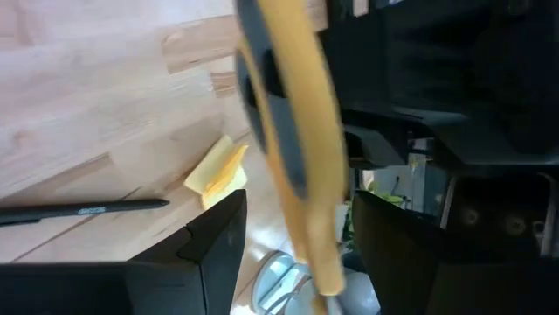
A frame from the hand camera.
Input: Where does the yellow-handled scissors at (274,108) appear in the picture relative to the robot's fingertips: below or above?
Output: The yellow-handled scissors at (274,108) appears above the robot's fingertips in the picture.
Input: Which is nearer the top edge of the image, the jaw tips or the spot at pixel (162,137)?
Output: The spot at pixel (162,137) is closer to the top edge than the jaw tips.
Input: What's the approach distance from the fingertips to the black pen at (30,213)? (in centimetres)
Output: About 7.5 centimetres.
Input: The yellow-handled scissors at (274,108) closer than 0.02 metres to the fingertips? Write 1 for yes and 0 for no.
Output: 0
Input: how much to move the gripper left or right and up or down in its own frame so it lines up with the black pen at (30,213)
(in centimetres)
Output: Go 18.6 centimetres left and 5.3 centimetres down.
